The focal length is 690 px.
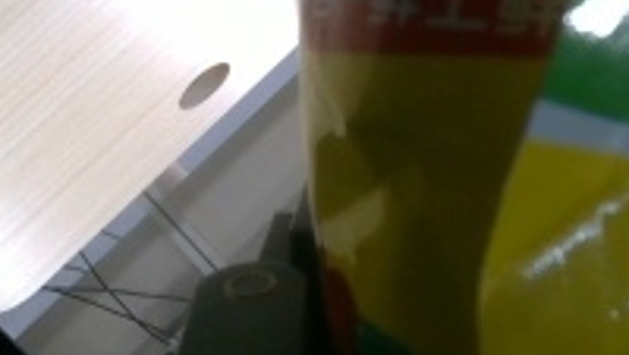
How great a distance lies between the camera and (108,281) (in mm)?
1995

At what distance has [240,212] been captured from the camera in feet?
6.585

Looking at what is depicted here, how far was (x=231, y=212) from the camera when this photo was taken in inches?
78.96

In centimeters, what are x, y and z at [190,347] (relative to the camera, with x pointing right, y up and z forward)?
(-1.2, -1.7, 7.1)

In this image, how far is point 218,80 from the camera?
0.593 meters

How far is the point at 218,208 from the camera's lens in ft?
6.574

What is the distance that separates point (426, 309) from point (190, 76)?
0.507m

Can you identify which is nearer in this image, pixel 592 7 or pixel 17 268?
pixel 592 7

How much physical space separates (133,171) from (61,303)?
1488 mm

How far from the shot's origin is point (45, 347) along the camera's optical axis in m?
1.979

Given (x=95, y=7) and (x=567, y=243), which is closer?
(x=567, y=243)

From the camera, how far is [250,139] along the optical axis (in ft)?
6.552

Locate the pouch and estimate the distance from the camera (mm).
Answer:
(542, 142), 51 mm

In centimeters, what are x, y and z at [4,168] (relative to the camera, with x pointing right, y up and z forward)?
(-19.5, 0.7, 46.6)

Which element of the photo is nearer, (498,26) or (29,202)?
(498,26)

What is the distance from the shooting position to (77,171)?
1.798ft

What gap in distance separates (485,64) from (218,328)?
0.130 feet
